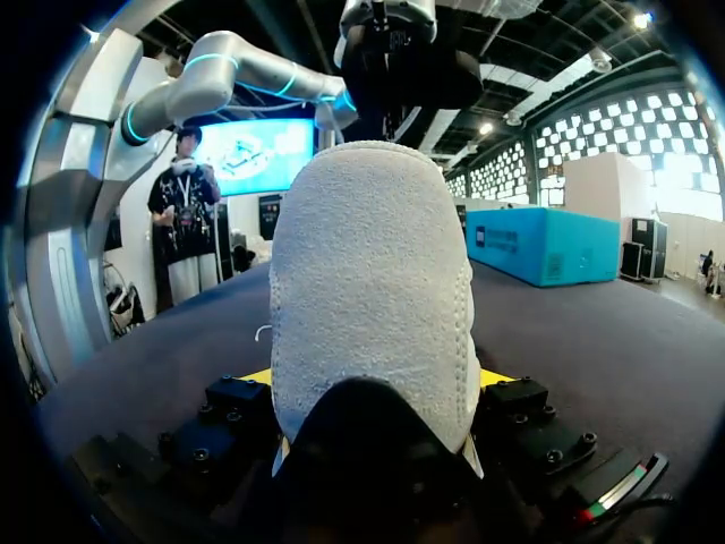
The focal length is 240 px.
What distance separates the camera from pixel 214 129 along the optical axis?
1.319m

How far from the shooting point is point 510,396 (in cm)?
6.3

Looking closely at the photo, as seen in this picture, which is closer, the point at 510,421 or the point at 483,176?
the point at 510,421

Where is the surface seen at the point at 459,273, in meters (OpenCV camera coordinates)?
(0.023, -0.001, 0.065)

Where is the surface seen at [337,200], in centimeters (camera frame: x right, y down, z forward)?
(-1.1, -2.1, 6.2)

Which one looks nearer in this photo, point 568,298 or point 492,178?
point 568,298

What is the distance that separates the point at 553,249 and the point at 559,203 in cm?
612.3

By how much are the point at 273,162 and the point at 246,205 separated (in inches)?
92.55

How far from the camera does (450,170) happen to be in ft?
21.613

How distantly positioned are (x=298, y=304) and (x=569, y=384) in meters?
0.186

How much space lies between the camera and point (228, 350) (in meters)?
0.188

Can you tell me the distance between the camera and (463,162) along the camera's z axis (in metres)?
6.495

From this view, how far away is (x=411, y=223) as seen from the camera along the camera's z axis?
0.060m

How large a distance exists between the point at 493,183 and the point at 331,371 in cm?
765.3

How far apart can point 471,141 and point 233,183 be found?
23.138 feet

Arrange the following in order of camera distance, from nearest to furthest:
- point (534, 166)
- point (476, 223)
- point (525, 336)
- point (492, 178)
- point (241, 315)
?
point (525, 336) < point (241, 315) < point (476, 223) < point (534, 166) < point (492, 178)

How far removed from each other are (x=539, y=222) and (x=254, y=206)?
448.7 cm

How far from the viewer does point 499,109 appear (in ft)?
15.289

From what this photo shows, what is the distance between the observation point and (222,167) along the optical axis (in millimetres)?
1441

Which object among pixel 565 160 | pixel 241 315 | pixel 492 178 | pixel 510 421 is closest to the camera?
pixel 510 421

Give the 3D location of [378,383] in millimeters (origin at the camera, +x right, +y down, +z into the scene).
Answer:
(0, 26, 55)

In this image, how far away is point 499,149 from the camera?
5.858m

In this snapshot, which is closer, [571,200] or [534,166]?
[571,200]
